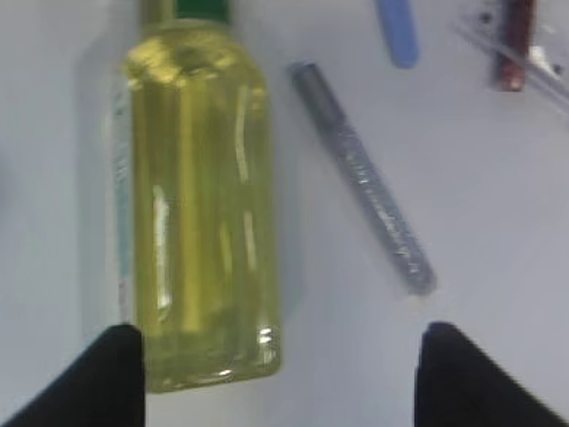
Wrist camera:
Input: Tell me the gap between the fingertips and the bottle at x=194, y=196.
A. 11.0 cm
B. 16.0 cm
Output: B.
